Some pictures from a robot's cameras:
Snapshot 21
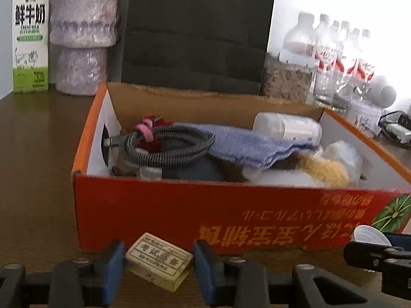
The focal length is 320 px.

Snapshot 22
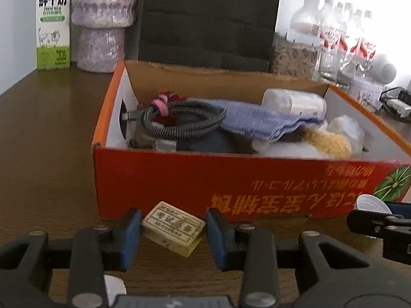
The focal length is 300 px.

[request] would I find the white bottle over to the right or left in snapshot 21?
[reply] right
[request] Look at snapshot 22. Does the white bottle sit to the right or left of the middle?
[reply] right
